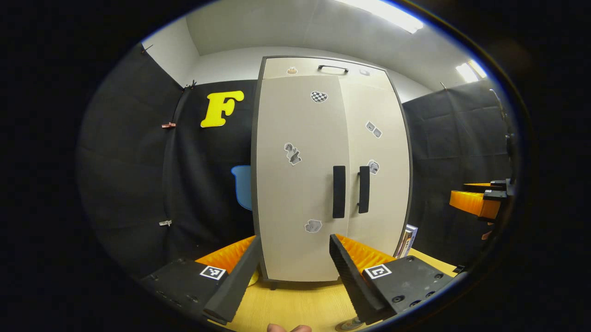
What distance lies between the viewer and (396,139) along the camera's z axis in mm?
409

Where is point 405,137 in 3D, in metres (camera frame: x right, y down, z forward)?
(0.393, -0.123, 0.406)

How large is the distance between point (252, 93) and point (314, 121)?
0.863m

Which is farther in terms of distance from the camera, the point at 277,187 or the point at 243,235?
the point at 243,235

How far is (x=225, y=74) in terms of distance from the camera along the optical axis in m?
0.925

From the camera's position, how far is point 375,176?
0.390m

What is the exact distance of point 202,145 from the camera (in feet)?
2.751

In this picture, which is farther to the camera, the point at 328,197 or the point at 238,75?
the point at 238,75

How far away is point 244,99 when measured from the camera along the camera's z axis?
0.943 metres

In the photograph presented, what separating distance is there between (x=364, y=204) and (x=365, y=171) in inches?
3.52

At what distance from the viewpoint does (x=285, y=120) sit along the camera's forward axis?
38.7 centimetres

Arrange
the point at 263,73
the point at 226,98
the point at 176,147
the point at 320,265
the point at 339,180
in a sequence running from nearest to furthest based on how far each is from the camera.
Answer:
the point at 339,180 < the point at 320,265 < the point at 263,73 < the point at 176,147 < the point at 226,98

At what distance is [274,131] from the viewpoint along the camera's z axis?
0.394m

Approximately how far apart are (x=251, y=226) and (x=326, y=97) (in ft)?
3.082

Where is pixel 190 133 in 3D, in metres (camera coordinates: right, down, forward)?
(-0.710, -0.266, 0.802)

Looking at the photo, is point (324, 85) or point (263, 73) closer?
point (324, 85)

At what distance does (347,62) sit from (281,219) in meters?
0.734

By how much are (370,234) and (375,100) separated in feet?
1.697

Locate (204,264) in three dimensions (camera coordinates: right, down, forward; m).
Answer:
(-0.063, 0.077, 0.066)

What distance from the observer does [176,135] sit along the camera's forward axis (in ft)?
2.441

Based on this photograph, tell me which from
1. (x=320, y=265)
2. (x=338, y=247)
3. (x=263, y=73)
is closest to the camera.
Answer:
(x=338, y=247)

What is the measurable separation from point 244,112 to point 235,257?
3.420ft

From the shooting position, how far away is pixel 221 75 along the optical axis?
916 mm
